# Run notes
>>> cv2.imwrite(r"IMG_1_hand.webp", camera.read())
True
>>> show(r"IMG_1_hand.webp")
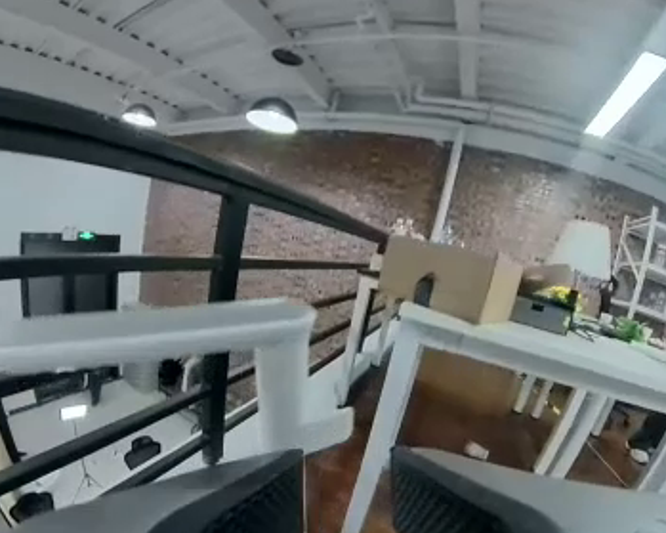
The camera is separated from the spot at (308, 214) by 99 cm.
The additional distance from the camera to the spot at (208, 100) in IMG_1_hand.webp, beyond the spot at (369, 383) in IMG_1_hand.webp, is 231 cm.
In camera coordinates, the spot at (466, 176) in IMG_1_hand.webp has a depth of 321 cm.
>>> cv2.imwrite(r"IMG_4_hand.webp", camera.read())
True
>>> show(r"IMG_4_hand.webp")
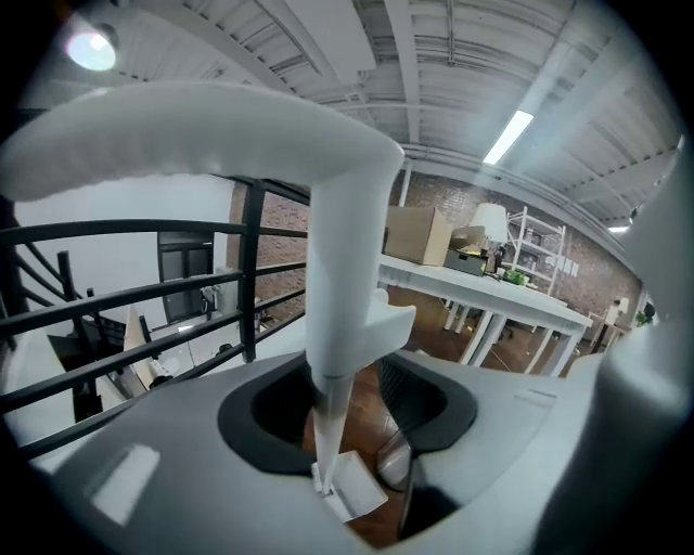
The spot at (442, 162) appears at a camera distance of 259 cm.
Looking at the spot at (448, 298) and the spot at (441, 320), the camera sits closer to the spot at (448, 298).
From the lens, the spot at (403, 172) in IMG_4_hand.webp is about 293 cm away.
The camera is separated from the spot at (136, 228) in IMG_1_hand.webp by 520 cm.
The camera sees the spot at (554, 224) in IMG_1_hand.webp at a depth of 280 cm.
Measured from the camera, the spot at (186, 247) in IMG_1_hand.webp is 489 cm away.
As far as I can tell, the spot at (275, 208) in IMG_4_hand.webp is 406 cm from the camera.
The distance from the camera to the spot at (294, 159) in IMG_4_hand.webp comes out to 6 cm.
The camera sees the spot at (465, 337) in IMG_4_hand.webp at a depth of 161 cm.
